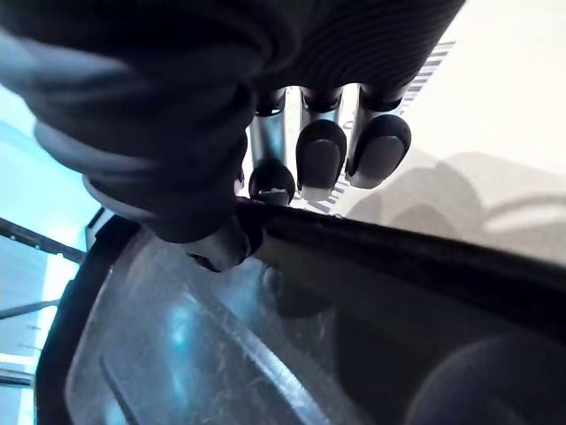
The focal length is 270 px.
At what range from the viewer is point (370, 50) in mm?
62

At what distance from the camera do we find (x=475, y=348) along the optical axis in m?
0.076

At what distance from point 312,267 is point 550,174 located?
0.150 metres

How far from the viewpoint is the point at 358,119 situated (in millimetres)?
103

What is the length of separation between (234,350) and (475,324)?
0.088m

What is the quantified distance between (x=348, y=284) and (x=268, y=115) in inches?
2.77

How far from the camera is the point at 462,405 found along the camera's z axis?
0.076m

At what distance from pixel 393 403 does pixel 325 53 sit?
0.102 meters

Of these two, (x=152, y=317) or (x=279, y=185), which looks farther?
(x=152, y=317)

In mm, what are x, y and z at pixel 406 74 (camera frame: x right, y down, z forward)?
(38, -43, 79)

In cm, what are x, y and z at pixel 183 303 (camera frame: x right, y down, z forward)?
(-4.9, 4.2, 14.2)

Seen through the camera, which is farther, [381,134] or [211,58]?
[381,134]

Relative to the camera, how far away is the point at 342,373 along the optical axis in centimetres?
9.5

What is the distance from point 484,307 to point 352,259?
0.039 meters

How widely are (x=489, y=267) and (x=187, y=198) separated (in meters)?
0.080

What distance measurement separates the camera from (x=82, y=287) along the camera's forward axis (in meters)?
0.198

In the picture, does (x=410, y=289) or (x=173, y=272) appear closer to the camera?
(x=410, y=289)

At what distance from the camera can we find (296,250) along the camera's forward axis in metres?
0.105

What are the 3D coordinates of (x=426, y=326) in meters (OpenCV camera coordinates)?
(0.047, 0.032, 0.084)

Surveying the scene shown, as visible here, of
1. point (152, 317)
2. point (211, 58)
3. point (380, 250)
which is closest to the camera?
point (211, 58)

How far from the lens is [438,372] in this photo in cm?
8.1

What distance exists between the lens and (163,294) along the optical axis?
15.3 centimetres

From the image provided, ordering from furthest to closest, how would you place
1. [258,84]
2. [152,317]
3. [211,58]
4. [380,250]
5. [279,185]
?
[152,317] > [279,185] > [380,250] > [258,84] > [211,58]
